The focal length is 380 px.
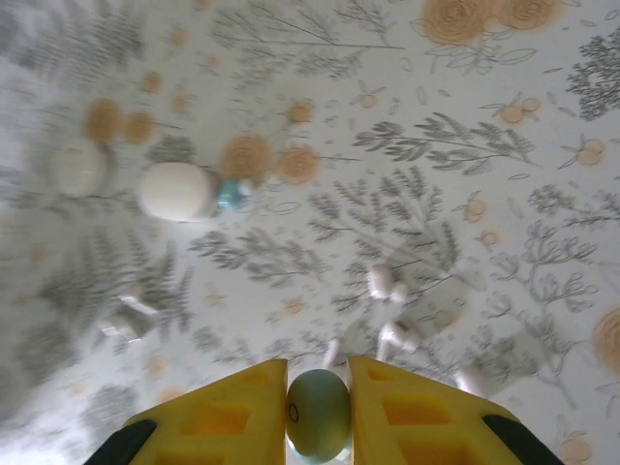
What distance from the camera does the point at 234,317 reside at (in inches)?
10.57

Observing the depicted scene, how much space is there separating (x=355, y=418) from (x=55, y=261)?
34.3 centimetres

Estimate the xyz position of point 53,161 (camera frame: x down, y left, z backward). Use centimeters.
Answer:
(-6.4, 23.4, -33.8)

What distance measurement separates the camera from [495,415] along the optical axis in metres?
0.063

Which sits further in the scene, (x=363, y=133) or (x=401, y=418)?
(x=363, y=133)

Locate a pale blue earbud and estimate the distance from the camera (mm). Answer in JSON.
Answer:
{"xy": [318, 417], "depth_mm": 79}

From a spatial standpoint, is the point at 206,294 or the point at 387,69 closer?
the point at 387,69

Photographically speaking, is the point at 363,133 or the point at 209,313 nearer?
the point at 363,133

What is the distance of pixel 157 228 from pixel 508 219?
0.816 ft

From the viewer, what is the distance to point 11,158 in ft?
1.166

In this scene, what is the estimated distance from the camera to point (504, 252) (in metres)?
0.221

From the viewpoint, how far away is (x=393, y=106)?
249 mm

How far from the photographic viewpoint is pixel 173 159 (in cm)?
29.8

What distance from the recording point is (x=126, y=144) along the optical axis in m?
0.314

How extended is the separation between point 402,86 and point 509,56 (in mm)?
65

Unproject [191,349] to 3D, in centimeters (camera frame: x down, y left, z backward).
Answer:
(8.6, 8.9, -27.7)

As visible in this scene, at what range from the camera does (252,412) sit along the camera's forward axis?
6.7cm

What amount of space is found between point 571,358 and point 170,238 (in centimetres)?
27.4
